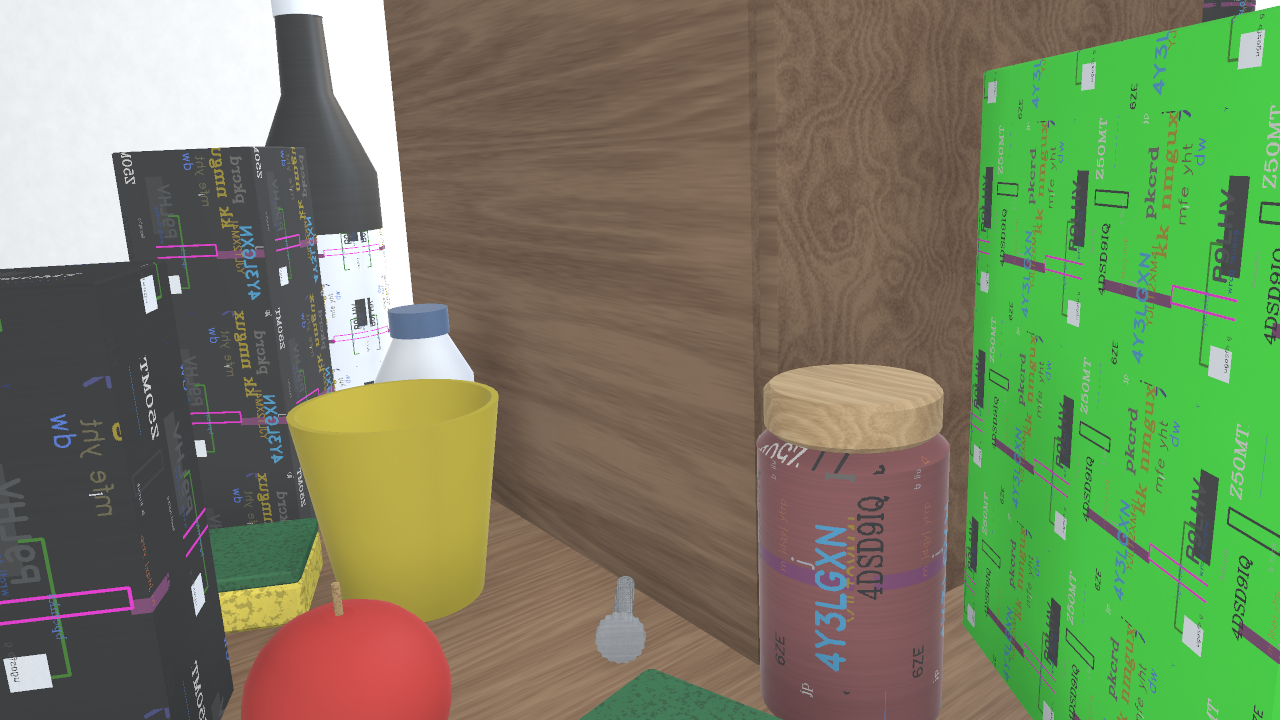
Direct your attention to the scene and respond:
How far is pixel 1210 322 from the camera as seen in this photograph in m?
0.203

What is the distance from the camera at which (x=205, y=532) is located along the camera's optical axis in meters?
0.326

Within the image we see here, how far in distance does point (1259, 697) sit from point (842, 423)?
11.7cm

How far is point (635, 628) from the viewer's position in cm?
34.8

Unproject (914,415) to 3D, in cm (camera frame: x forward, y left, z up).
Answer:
(27.0, -8.1, -1.6)

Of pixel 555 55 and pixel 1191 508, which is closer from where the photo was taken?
pixel 1191 508

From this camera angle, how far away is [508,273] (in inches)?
18.30

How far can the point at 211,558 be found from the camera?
331mm

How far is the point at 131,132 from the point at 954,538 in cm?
352.3

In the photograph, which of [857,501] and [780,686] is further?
[780,686]

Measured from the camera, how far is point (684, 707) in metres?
0.275

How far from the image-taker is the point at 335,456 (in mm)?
361

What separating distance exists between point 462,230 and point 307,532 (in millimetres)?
179

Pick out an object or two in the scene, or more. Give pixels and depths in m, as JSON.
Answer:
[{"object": "cup", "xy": [402, 488], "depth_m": 0.366}, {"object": "bolt", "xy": [621, 627], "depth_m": 0.348}]

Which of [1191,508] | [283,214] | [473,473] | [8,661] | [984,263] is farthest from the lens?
[283,214]

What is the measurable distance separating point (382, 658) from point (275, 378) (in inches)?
9.62

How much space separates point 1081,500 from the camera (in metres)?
0.266

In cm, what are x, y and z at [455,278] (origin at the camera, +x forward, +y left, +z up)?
(52.1, 10.5, 4.6)
